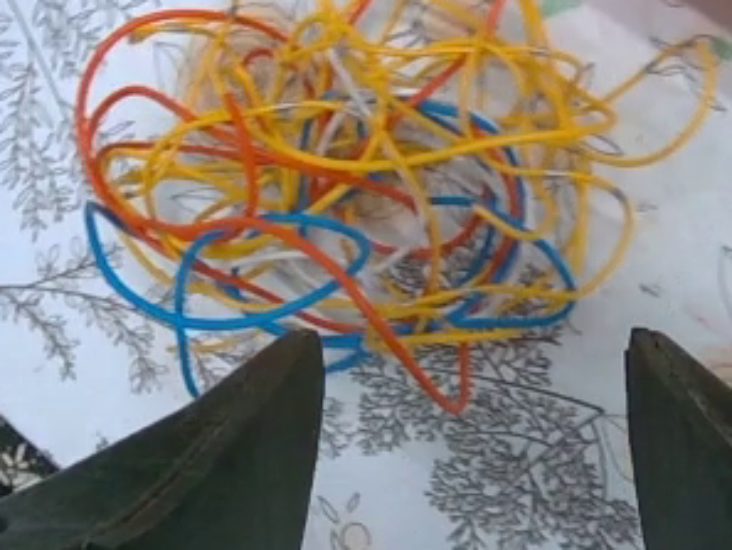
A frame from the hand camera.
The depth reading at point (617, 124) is 21.4 cm.
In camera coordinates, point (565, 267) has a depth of 21.7 cm.
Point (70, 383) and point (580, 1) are 16.4 cm apart.
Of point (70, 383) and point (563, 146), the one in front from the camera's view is point (563, 146).
